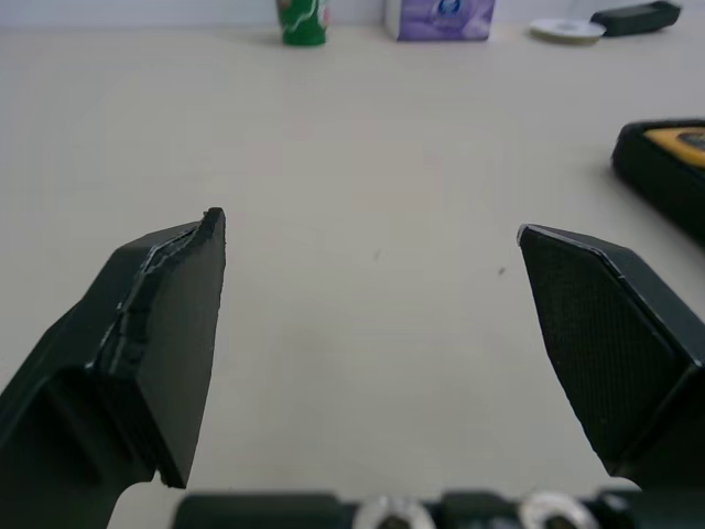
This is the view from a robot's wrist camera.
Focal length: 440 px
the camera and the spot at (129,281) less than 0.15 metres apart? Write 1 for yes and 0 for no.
1
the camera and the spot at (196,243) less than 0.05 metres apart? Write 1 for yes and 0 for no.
0
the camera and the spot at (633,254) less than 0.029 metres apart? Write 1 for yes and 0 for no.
0
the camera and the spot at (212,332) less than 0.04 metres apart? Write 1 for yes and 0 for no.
0
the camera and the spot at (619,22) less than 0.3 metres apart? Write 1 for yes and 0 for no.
0
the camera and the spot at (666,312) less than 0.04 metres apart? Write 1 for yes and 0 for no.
0
